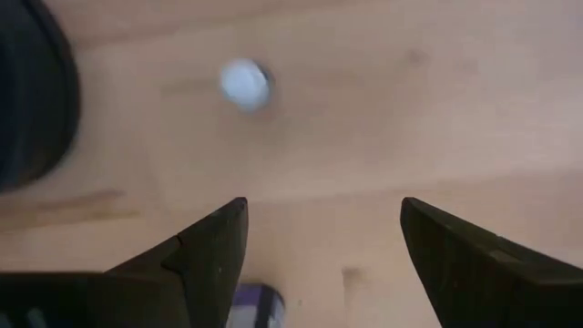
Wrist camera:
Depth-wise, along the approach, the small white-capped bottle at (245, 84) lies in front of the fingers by 2.3 cm.
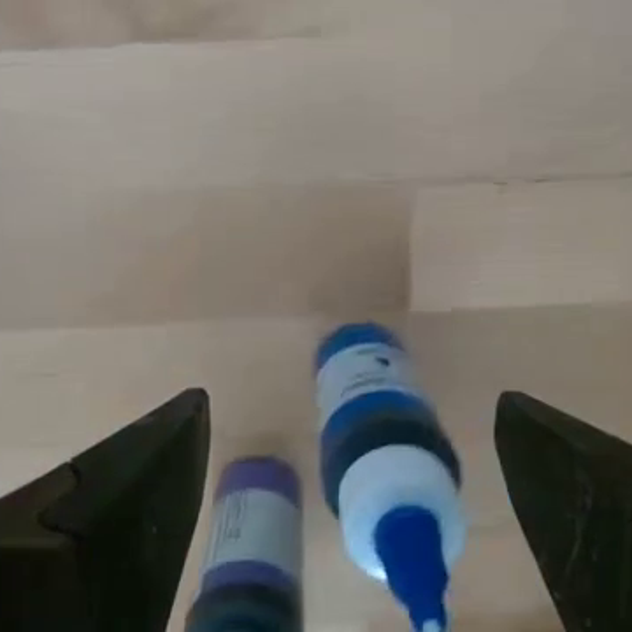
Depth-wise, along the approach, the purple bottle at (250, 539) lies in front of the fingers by 4.4 cm.
